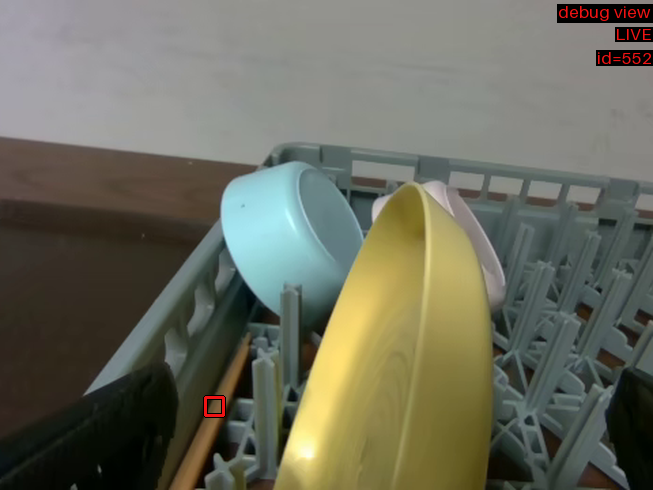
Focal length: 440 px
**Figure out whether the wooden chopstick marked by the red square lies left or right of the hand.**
left

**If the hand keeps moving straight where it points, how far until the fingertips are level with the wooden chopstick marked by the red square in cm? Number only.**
11.7

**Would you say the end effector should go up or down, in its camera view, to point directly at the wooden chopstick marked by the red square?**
down

